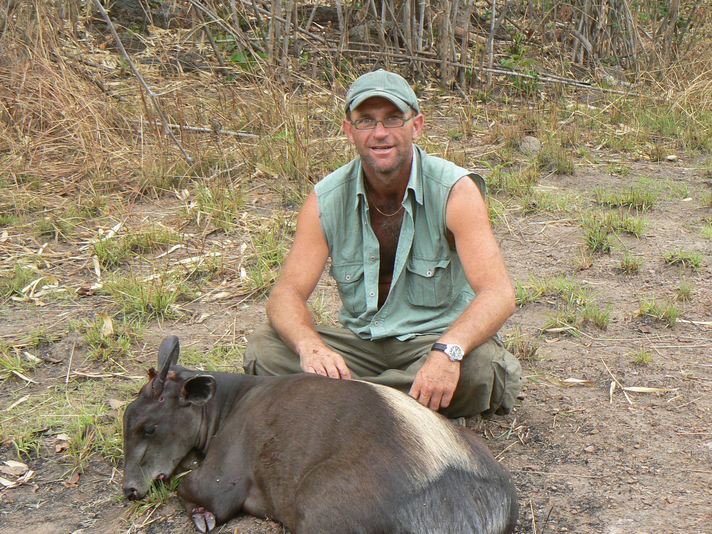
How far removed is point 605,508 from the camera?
3.13 m

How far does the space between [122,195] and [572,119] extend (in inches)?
178

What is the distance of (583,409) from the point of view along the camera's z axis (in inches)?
154

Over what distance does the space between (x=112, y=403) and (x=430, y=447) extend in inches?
83.3

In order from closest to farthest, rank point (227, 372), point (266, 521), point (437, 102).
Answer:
point (266, 521), point (227, 372), point (437, 102)

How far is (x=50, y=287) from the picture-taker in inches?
224

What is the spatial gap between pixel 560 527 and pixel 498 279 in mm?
1127

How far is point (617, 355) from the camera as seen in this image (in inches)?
173

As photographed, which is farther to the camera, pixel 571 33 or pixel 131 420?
pixel 571 33

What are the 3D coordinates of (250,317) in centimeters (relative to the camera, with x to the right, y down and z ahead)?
(-68, 33, 521)

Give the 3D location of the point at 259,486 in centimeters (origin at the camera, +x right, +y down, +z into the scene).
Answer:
(-40, 91, 332)

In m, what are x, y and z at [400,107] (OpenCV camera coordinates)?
(0.21, -0.74, 3.74)

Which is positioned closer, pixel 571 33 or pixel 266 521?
pixel 266 521

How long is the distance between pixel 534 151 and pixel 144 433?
5127 mm

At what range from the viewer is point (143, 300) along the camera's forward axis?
5.25 m

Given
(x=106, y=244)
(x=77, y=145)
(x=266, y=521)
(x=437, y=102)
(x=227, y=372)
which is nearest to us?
(x=266, y=521)

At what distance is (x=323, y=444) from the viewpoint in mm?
3063

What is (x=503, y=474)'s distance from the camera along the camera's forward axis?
9.75ft

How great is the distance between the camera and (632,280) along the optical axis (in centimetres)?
527

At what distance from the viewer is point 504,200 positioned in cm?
670

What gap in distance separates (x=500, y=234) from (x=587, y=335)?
64.2 inches

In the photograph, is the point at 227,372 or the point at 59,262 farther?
the point at 59,262

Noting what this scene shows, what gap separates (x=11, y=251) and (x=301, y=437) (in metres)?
3.94
